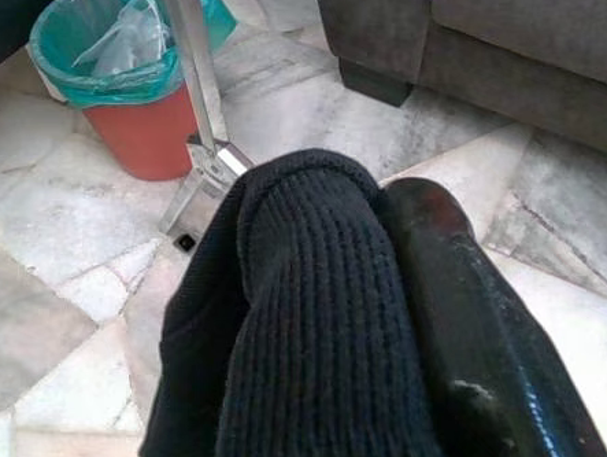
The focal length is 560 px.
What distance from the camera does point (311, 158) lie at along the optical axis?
0.09 metres

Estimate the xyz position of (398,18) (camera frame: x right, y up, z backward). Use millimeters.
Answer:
(144, 320, -849)

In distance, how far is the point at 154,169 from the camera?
36.54 inches

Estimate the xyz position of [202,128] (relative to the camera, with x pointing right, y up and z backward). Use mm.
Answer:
(-102, 100, -555)

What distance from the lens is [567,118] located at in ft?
2.71

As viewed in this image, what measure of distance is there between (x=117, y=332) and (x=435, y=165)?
0.58 meters

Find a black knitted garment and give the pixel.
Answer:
(299, 305)

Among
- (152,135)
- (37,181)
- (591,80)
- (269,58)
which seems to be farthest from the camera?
(269,58)

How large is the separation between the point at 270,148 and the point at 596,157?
55.7cm

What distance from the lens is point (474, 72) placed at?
33.53 inches

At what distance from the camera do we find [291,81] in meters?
1.10

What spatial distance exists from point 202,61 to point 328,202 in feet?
1.43

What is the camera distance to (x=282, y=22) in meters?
1.20

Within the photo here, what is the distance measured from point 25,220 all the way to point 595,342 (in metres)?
0.91

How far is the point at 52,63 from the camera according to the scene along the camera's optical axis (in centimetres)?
78.7

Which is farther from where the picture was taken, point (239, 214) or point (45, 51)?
point (45, 51)

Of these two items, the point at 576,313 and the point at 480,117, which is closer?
the point at 576,313

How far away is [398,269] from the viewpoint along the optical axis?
0.07 m
